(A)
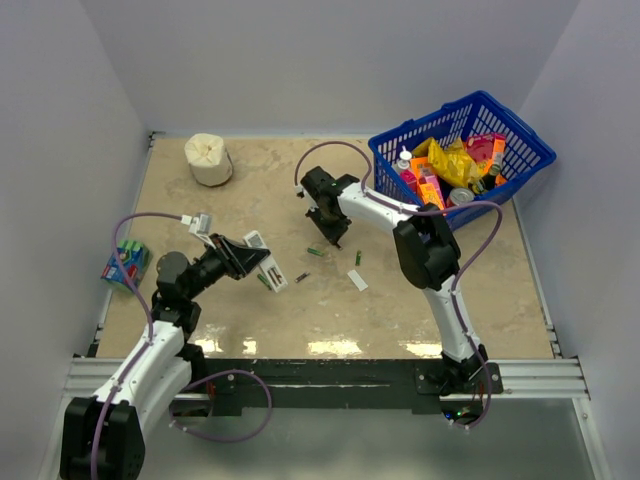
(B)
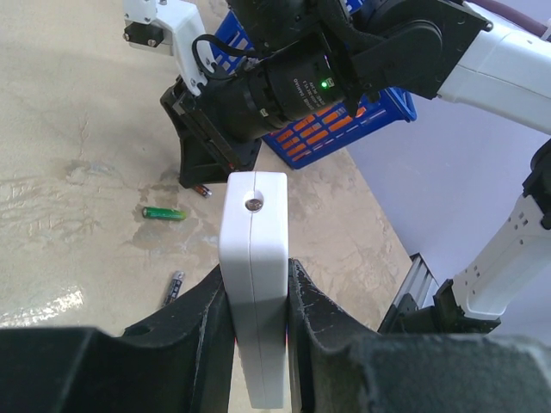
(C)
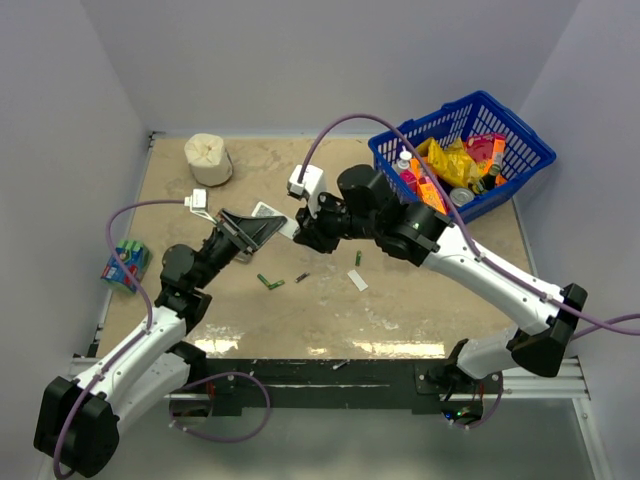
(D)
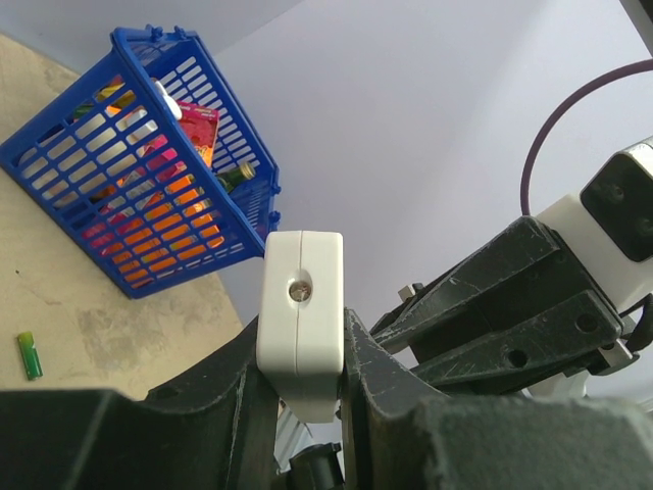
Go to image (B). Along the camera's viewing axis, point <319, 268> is 499 mm out.
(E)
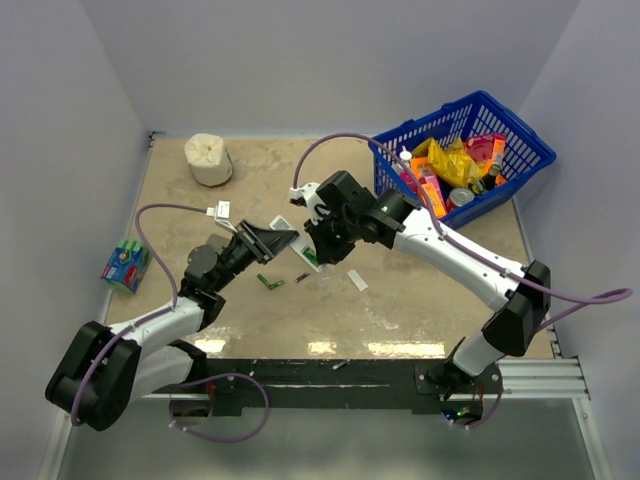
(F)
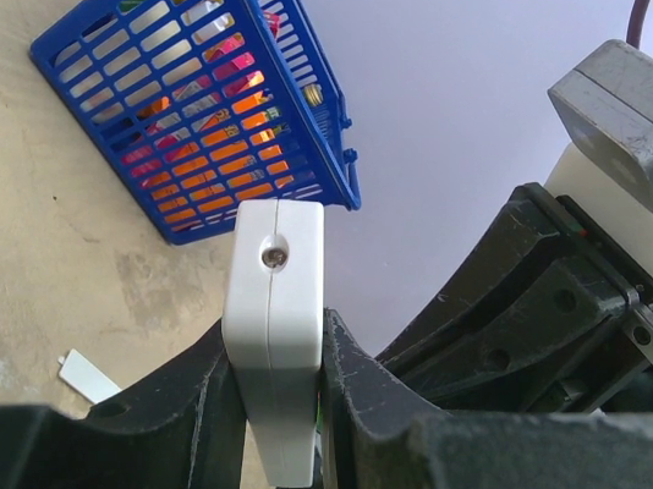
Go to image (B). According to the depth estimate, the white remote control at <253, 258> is 92 mm from the camera.
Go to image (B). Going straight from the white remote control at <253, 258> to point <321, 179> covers 557 mm.
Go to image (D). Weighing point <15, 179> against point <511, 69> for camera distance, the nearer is point <15, 179>.
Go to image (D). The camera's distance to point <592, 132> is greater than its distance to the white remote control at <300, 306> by 649 mm.
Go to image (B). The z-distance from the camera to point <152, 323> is 76 mm.
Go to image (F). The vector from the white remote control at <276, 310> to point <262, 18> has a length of 321 mm.
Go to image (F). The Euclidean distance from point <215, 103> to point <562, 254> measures 340 mm.
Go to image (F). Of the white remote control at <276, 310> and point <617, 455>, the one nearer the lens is point <617, 455>.
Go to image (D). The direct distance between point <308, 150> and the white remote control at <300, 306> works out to 768 mm.
